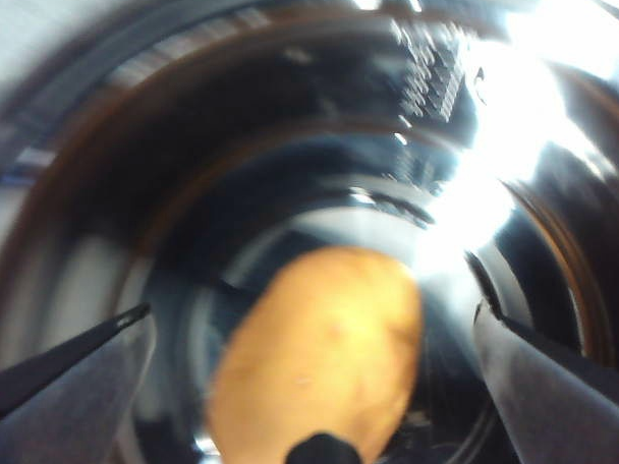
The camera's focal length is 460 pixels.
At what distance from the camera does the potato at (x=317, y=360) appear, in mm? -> 129 mm
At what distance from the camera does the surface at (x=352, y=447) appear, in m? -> 0.122 m
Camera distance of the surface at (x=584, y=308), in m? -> 0.155 m
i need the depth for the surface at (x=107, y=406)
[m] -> 0.106 m
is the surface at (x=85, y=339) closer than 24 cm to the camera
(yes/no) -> yes
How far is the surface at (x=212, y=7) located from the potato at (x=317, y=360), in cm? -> 10.5 cm
